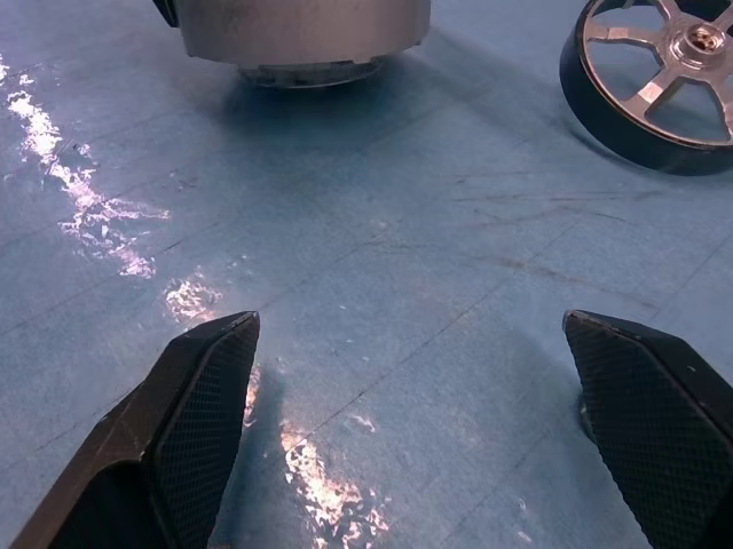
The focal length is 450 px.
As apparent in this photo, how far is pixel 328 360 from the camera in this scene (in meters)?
0.12

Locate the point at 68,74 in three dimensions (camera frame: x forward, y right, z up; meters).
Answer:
(0.202, -0.133, 0.091)

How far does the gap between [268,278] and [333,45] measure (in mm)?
78

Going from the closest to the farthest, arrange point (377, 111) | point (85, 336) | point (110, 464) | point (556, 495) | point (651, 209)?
point (110, 464)
point (556, 495)
point (85, 336)
point (651, 209)
point (377, 111)

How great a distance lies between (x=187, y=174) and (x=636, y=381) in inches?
5.90

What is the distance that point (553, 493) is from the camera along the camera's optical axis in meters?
0.10

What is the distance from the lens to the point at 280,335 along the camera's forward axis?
124mm

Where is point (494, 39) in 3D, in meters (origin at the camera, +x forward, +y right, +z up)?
(0.224, 0.067, 0.118)

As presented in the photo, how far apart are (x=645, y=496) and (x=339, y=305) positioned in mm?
82

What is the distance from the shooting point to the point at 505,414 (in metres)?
0.11

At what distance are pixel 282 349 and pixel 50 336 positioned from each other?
0.06 m

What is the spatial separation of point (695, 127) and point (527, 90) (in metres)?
0.07

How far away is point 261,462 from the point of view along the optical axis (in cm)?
10.3

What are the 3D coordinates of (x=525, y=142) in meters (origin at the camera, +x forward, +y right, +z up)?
(0.175, 0.064, 0.052)

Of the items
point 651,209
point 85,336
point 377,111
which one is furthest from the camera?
point 377,111

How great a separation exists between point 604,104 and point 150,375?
6.60 inches

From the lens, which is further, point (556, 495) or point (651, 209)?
point (651, 209)

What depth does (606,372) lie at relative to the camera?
3.33 inches

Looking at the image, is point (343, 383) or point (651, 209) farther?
point (651, 209)

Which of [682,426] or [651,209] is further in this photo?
[651,209]

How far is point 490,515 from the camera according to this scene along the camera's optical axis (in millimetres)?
98

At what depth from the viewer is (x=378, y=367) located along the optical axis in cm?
11.9

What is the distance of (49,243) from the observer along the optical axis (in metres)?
0.14
